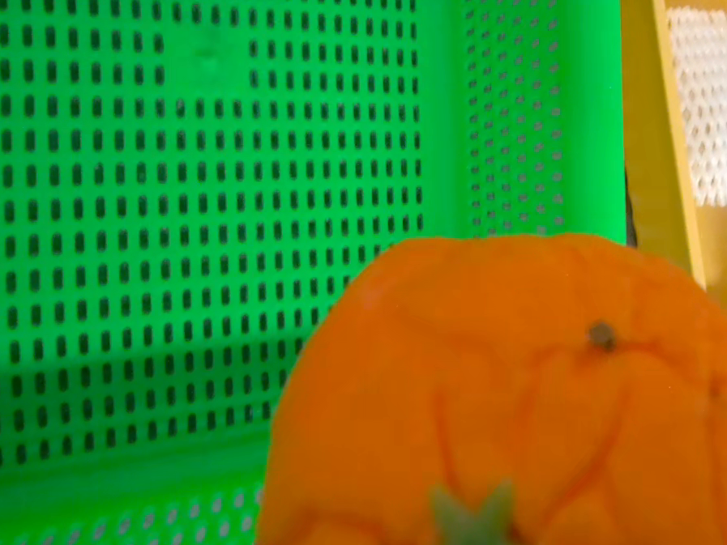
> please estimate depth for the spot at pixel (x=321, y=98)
Maybe 23.9 cm.
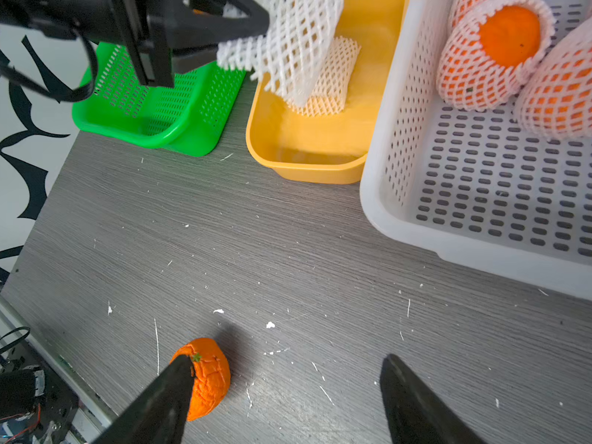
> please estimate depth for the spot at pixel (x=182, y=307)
Maybe 34.6 cm.
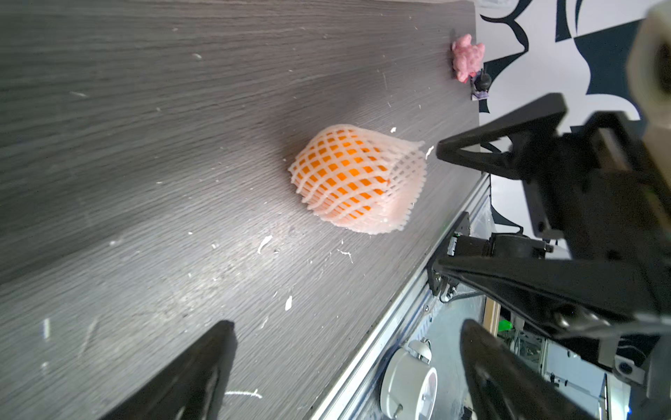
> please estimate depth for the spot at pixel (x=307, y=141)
Maybe 20.8 cm.
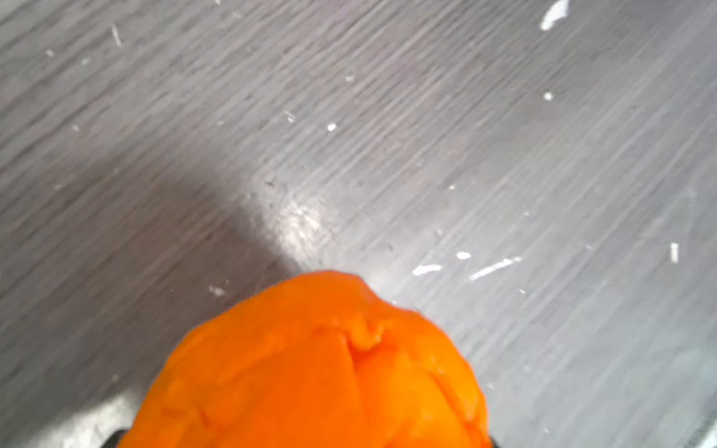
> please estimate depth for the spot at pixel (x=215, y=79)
Maybe 9.8 cm.
